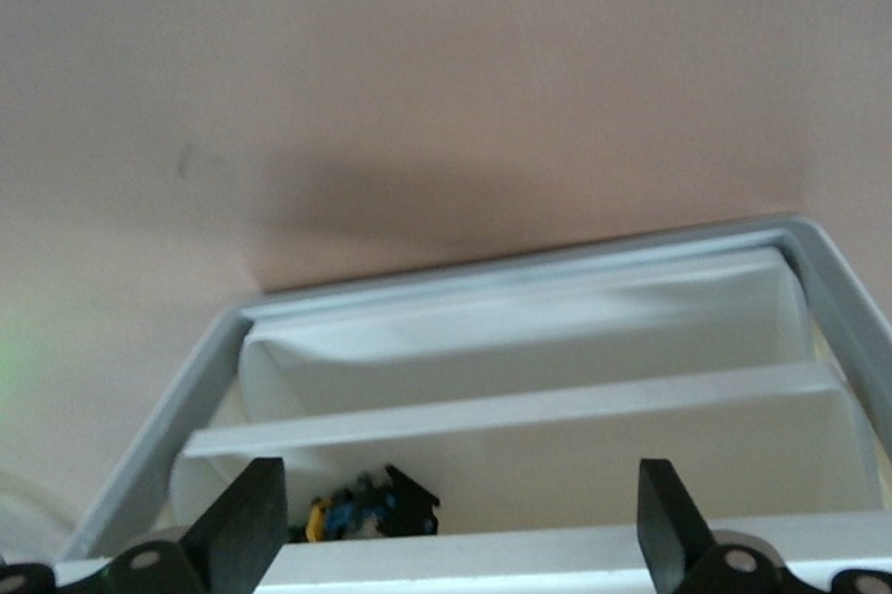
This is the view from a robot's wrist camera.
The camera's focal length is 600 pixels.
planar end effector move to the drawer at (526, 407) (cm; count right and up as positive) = +2, +1
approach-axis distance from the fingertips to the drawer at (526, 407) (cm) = 5
